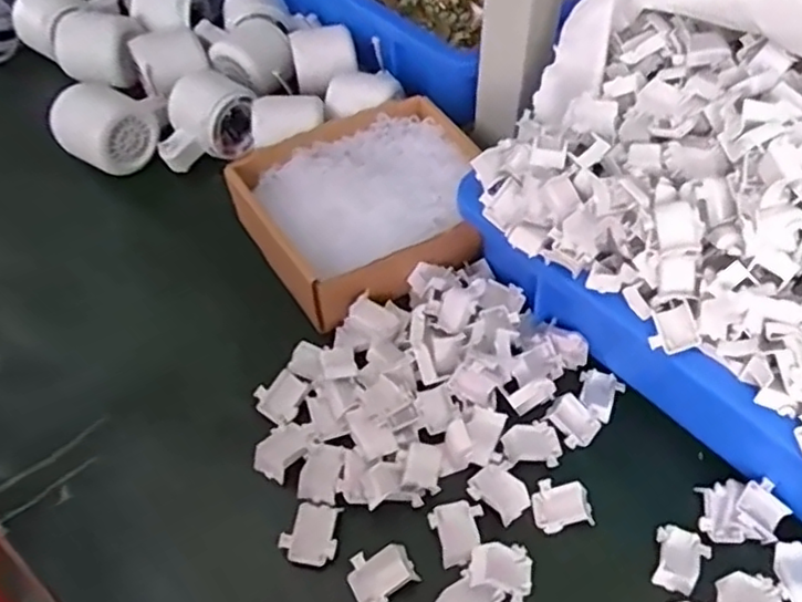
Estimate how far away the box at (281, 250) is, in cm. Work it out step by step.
Edge pixels: (262, 256), (479, 147)
Physical size ≈ 17.8 cm
Size in pixels = √((479 − 262)² + (256 − 147)²) = 243 px
Focal length ≈ 700 px
Depth = focal length × physical size ÷ size in pixels = 700 × 17.8 ÷ 243 = 51.3 cm
